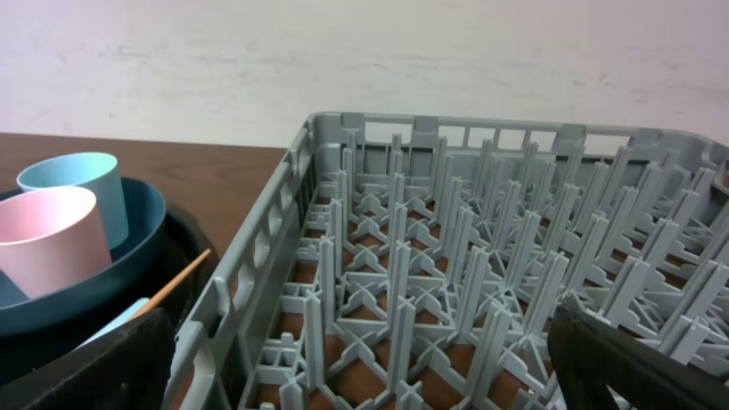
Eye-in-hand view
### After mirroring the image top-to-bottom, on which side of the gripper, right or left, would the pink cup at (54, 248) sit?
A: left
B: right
A

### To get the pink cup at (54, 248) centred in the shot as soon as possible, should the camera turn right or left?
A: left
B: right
A

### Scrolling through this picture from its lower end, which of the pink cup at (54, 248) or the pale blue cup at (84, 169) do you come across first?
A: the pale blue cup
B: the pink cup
B

